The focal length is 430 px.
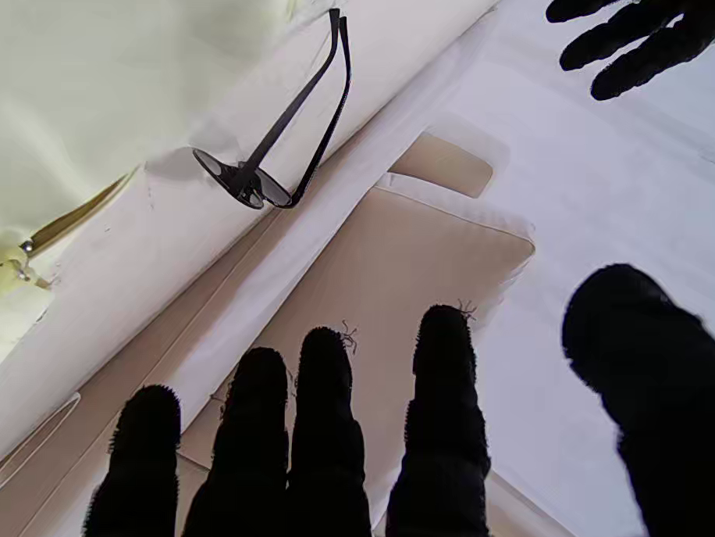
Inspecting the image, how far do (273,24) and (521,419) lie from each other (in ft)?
1.495

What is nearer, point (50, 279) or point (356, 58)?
point (50, 279)

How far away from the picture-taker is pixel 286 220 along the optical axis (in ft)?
1.733

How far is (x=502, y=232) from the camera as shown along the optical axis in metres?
0.559

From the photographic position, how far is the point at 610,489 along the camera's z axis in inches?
18.38

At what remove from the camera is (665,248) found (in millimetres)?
592

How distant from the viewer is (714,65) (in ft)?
2.406

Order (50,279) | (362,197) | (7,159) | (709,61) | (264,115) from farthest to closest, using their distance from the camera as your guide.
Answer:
(709,61) > (362,197) > (264,115) > (50,279) > (7,159)

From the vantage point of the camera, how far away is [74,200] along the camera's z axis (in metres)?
0.204

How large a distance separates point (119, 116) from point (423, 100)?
1.740 ft

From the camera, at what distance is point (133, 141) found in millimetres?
209

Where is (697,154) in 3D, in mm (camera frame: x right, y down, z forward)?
(518, -174, 661)

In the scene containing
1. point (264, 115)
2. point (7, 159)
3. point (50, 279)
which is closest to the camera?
point (7, 159)

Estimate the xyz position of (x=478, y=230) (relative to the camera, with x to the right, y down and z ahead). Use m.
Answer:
(0.156, -0.050, 0.555)

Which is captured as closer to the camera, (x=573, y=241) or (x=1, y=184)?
(x=1, y=184)

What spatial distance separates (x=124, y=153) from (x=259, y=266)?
29.6cm

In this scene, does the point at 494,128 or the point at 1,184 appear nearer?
the point at 1,184

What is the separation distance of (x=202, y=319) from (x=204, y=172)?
0.222 m

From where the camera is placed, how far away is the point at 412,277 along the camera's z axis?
521 mm

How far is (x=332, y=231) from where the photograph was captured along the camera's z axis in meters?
0.526

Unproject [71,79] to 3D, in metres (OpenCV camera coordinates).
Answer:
(-0.108, -0.071, 0.156)

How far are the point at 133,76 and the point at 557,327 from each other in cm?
51.1

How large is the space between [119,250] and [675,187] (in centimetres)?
72.4
